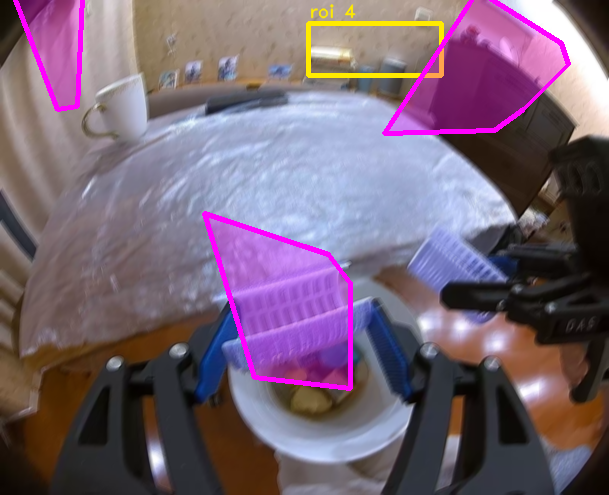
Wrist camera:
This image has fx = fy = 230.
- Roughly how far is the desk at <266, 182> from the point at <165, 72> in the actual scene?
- The point at <165, 72> lies at a distance from the desk at <266, 182> of about 162.8 cm.
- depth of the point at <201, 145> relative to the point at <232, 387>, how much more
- The additional distance from the camera to the point at <201, 145>, beyond the point at <232, 387>, is 4.6 cm.
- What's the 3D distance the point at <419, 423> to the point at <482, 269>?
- The real-world distance between the point at <419, 423> and the point at <482, 269> is approximately 12.3 cm.
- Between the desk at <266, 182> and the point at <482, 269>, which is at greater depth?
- Of the desk at <266, 182> and the point at <482, 269>, the one farther from the camera is the desk at <266, 182>.
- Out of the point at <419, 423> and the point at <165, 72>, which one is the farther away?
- Of the point at <419, 423> and the point at <165, 72>, the more distant from the viewpoint is the point at <165, 72>.
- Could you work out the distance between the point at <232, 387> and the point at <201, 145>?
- distance from the point at <232, 387> to the point at <201, 145> is roughly 30.6 cm
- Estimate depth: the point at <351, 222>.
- The distance between the lens and the point at <351, 222> is 19.9 cm.
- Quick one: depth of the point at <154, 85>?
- The estimated depth of the point at <154, 85> from the camera is 110.3 cm.
